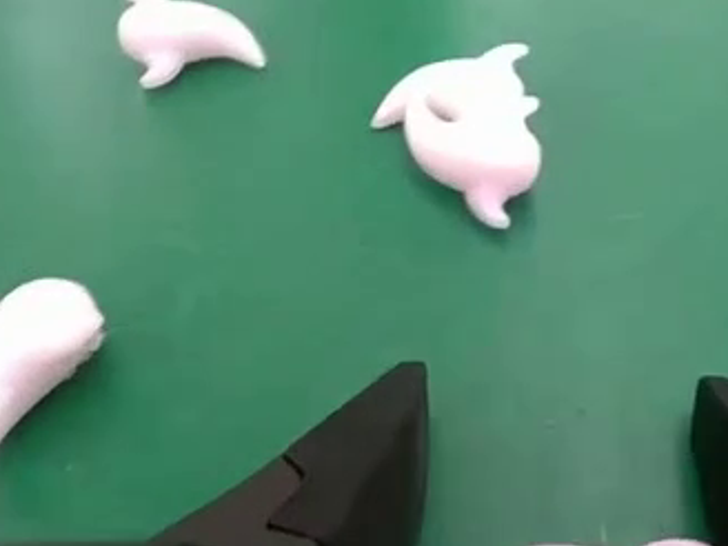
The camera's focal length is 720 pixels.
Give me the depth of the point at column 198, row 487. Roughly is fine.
~113 millimetres
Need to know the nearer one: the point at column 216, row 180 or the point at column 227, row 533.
The point at column 227, row 533
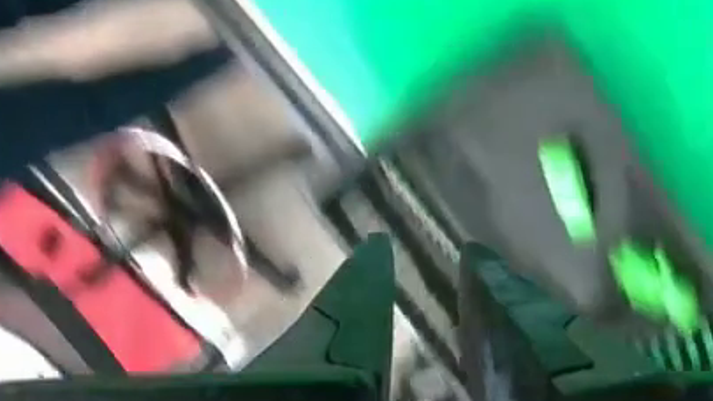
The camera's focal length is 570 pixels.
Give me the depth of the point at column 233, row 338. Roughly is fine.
~1487 millimetres
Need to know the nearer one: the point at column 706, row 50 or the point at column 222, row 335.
The point at column 706, row 50
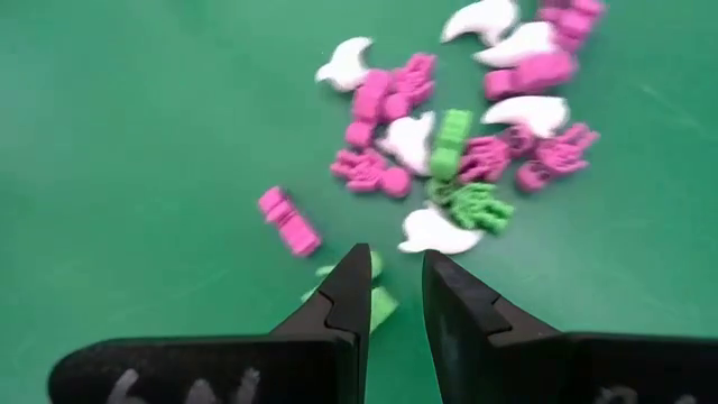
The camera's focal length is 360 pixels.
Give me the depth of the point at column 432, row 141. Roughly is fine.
~169 millimetres
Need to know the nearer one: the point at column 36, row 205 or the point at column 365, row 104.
The point at column 365, row 104
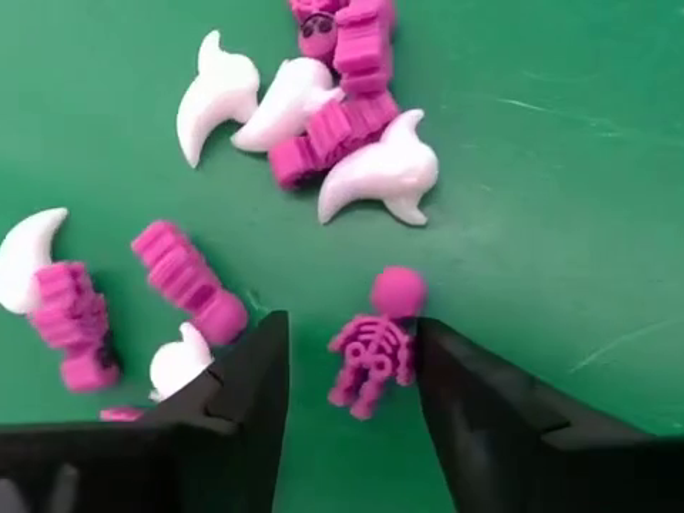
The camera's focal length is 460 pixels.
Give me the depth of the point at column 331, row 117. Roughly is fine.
~104 millimetres
